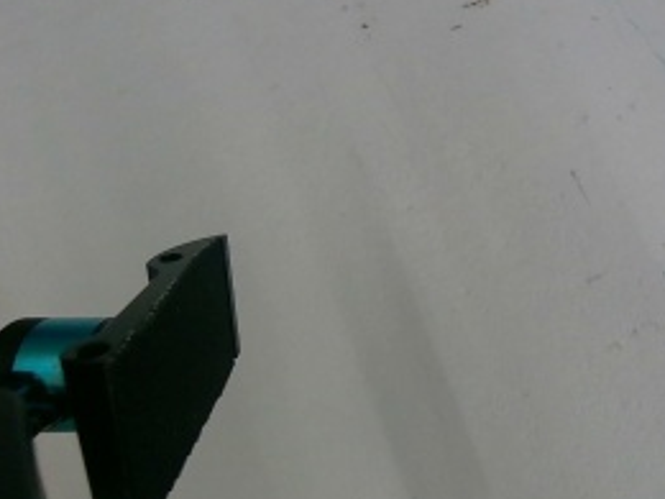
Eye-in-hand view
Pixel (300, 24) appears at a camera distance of 25.0 centimeters.
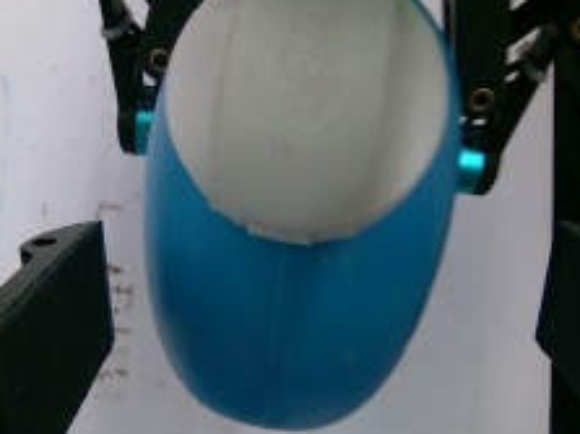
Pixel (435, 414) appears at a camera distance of 29.2 centimeters.
